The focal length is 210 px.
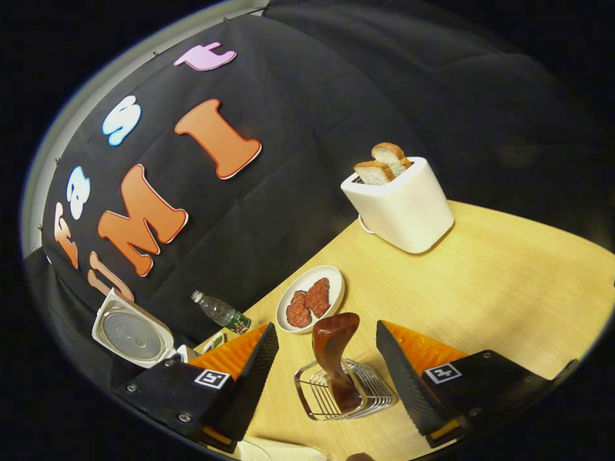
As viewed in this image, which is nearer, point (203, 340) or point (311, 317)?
point (311, 317)

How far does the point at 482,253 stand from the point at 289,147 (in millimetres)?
593

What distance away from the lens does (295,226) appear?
67.2 centimetres

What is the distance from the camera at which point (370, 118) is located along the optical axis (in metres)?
0.596

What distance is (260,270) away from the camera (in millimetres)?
689

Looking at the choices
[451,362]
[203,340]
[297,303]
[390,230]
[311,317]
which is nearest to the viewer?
[451,362]

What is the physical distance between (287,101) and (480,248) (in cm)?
68.5

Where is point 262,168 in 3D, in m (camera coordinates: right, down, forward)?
(-0.141, -0.218, 0.596)

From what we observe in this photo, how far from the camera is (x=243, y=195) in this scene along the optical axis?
23.97 inches

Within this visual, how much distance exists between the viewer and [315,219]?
67.9cm

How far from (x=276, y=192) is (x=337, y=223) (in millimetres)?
241

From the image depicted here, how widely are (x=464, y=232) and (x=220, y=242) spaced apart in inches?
26.36

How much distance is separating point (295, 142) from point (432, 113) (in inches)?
18.33

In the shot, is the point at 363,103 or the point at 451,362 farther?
the point at 363,103

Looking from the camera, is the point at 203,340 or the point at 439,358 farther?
the point at 203,340

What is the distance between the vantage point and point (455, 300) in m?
0.223

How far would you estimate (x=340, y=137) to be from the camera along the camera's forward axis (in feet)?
1.989

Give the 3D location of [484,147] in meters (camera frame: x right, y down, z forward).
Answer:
(0.528, -0.295, 0.391)

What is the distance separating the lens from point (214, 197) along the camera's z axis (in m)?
0.589

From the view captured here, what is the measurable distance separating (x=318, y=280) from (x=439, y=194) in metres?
0.355

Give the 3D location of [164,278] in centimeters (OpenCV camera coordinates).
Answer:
(-54.5, 19.7, 61.3)

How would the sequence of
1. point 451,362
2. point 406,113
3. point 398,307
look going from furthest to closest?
point 406,113
point 398,307
point 451,362

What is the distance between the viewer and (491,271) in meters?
0.204
